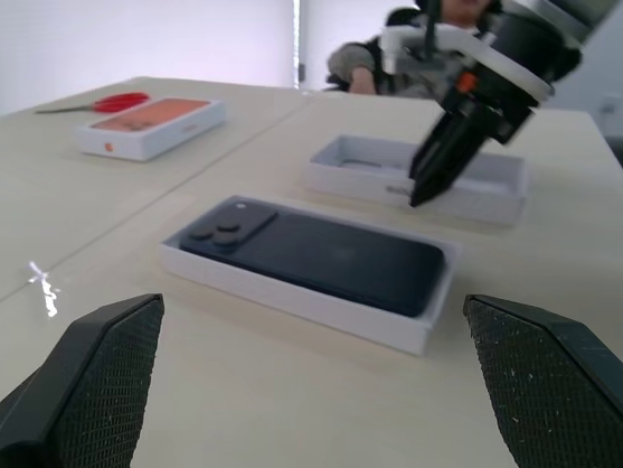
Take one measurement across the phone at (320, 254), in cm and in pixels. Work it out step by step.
True size ≈ 15.7 cm
Edge pixels: (197, 221), (435, 285)
Apparent size = √((435 - 197)² + (285 - 221)²) = 246 px
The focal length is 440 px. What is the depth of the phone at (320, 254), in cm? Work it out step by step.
Distance from the camera = focal length · true size / apparent size = 440 · 15.7 / 246 = 28.1 cm
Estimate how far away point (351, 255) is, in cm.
26.2
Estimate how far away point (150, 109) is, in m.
0.541
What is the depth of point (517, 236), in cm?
31.4
